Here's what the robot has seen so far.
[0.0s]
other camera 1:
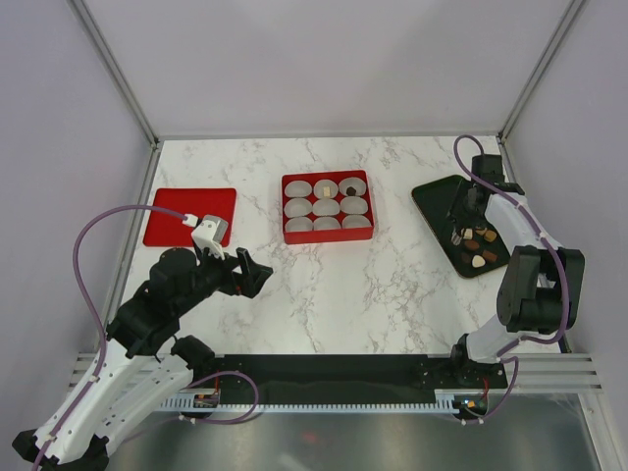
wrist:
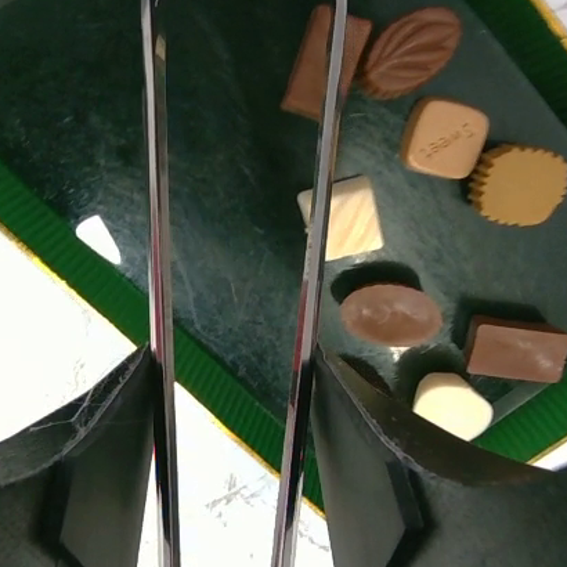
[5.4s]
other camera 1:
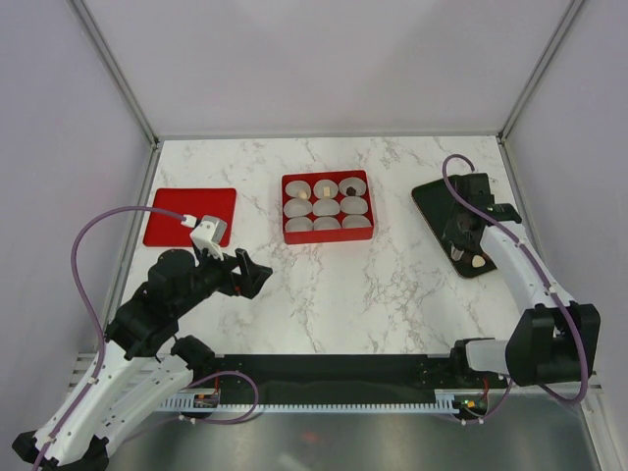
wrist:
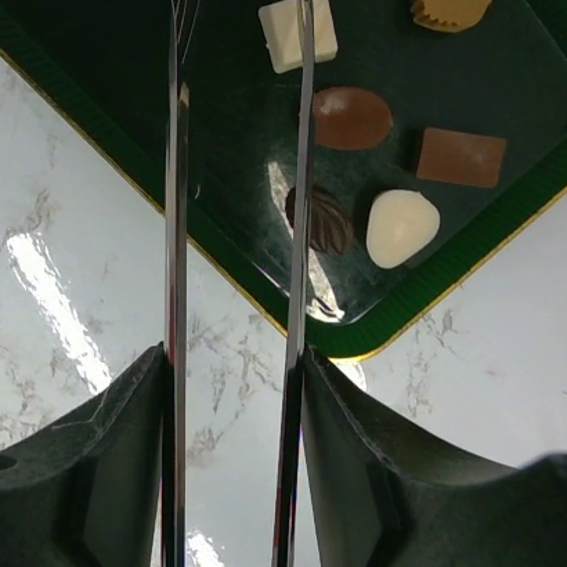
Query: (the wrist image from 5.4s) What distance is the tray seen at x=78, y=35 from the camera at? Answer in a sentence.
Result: In camera coordinates, the tray seen at x=78, y=35 has a depth of 8.8 inches.
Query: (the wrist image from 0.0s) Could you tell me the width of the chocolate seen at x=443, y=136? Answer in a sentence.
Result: Measured across, the chocolate seen at x=443, y=136 comes to 1.1 inches.
